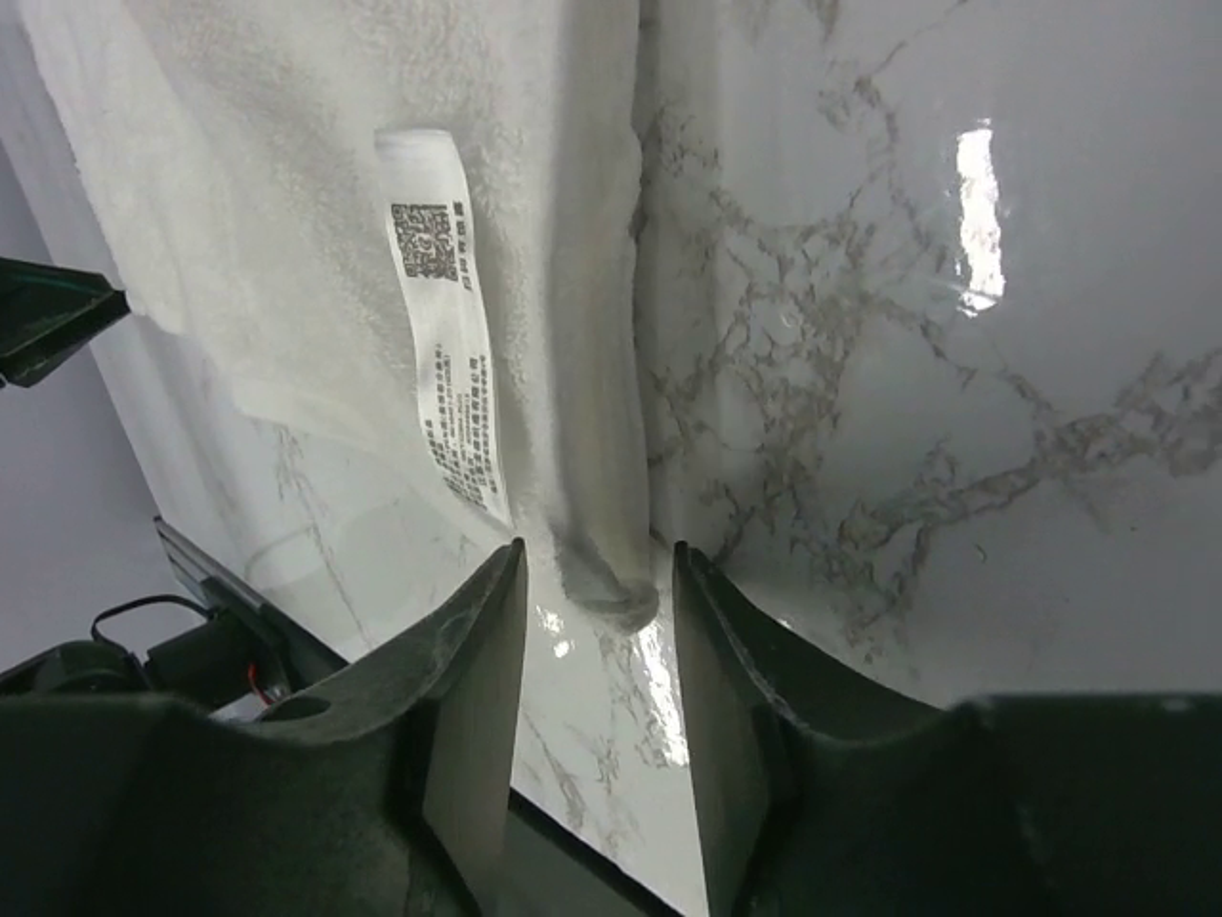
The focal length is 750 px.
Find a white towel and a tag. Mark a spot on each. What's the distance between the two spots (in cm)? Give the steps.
White towel: pixel (222, 119), depth: about 20.5 cm
Tag: pixel (430, 230), depth: about 14.5 cm
Offset in the image plane: about 8.8 cm
Depth offset = 20.5 - 14.5 = 6.0 cm
Straight-line distance = sqrt(offset in the image plane^2 + depth offset^2) = sqrt(8.8^2 + 6.0^2) = 10.7 cm
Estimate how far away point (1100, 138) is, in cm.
7.8
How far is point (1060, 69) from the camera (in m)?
0.08
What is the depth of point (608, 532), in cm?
14.9
